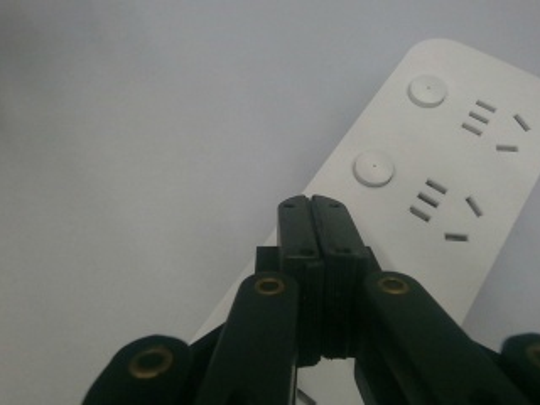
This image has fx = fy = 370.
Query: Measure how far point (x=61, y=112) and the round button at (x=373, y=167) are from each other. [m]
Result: distance from point (x=61, y=112) to the round button at (x=373, y=167) is roughly 0.165 m
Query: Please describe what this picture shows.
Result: The picture shows a black two-fingered gripper positioned over a white power strip that lies diagonally on a plain, light grey surface.
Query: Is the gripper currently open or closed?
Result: The gripper is closed, with its two fingers together.
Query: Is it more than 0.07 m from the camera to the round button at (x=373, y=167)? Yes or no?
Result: Yes
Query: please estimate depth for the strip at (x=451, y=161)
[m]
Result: The strip at (x=451, y=161) is at a depth of 0.136 m.
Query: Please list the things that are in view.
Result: A black gripper and a white power strip with sockets and round buttons are in view on a plain pale surface.
